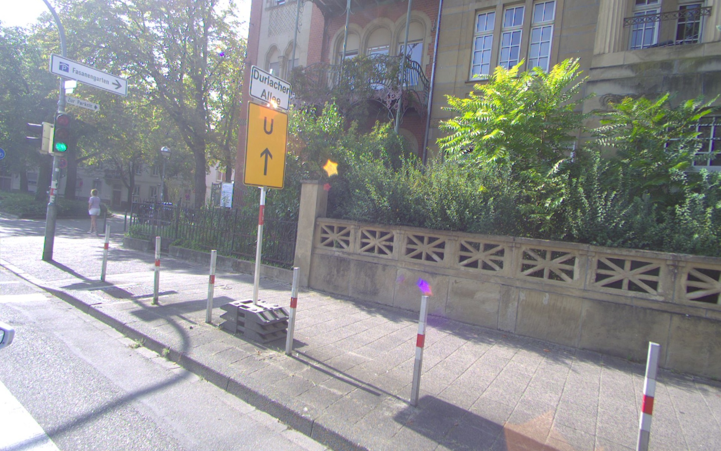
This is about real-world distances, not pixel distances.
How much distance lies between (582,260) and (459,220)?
1739 mm

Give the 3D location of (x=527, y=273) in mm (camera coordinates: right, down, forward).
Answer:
(2695, 596, 6054)

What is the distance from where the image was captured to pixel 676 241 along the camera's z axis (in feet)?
15.6

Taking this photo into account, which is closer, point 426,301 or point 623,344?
point 623,344

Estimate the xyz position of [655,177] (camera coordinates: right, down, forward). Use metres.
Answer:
(4.87, -0.93, 6.15)

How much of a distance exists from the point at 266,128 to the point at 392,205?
2.82 m

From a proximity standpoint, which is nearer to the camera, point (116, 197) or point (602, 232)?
point (602, 232)

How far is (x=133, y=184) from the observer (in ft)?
159

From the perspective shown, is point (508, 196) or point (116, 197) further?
point (116, 197)

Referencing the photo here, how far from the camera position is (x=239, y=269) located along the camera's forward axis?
8.30m

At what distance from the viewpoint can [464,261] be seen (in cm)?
647

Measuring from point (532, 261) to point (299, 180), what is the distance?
4641mm

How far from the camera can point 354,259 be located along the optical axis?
6.87 meters

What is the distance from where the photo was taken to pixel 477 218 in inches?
222

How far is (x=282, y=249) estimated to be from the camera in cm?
831

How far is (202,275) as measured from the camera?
307 inches

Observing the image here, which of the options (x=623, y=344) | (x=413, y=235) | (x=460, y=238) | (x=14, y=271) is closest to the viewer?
(x=623, y=344)

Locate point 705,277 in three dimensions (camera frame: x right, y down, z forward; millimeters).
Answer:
(4113, 480, 4440)

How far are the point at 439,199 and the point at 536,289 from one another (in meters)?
1.99

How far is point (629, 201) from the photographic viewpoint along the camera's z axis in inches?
209

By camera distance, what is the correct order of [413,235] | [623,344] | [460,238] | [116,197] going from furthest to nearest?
[116,197], [413,235], [460,238], [623,344]

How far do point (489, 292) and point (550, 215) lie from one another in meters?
1.51

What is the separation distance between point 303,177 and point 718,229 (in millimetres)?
6482
